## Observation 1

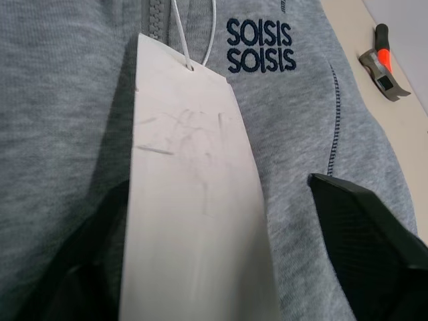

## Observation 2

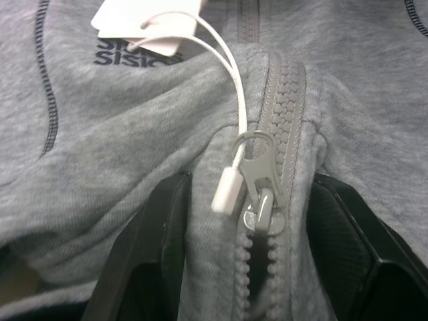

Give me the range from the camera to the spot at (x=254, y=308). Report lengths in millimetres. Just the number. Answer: 73
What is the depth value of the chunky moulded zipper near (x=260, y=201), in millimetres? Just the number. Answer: 79
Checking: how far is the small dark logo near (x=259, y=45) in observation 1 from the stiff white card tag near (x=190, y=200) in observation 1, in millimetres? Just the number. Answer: 100
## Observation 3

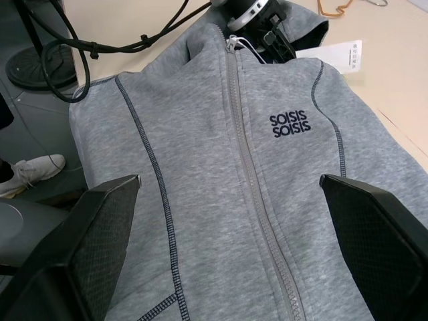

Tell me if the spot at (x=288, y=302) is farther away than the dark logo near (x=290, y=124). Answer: No
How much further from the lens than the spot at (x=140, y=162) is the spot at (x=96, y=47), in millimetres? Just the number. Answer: 89
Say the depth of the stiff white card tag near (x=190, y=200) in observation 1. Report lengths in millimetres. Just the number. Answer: 77
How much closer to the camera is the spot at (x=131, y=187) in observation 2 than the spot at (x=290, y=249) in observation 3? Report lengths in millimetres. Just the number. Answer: 118
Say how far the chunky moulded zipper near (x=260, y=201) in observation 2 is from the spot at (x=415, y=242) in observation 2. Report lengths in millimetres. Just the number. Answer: 63
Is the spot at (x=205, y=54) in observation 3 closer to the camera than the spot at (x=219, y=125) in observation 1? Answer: No
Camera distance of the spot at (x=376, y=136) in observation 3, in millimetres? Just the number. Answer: 285
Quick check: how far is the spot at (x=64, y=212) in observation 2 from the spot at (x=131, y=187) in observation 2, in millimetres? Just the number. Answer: 23
